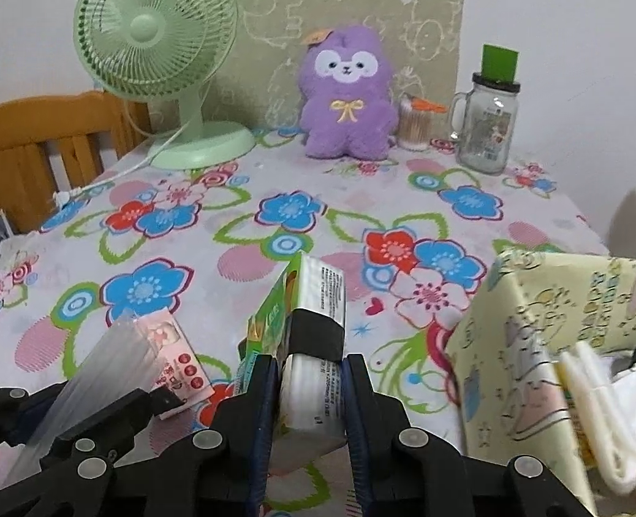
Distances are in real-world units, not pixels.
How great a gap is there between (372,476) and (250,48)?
645mm

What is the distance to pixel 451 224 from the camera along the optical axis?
386 millimetres

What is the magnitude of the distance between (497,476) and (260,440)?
56 mm

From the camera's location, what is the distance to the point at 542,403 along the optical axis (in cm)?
11.5

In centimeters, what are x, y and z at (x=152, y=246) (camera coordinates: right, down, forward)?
(-16.5, -1.3, 35.3)

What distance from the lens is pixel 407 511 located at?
0.210 ft

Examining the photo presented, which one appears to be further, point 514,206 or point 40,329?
point 514,206

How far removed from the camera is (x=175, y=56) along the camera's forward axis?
0.38 meters

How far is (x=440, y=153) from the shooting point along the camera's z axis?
0.56 m

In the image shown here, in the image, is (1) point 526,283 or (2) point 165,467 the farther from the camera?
(1) point 526,283

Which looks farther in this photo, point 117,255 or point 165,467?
point 117,255

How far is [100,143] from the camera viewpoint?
66.6 cm

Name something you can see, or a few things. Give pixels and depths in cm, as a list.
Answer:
- yellow patterned box (507, 342): 15.3 cm
- green tissue pack (311, 336): 11.9 cm

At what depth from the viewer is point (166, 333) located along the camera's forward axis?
0.25 meters

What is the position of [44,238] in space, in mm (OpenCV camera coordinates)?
(-326, -27, 365)

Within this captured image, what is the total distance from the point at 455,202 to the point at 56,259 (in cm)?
45.6

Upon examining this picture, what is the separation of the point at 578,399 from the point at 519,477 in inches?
5.15

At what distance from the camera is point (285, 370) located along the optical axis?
108 millimetres
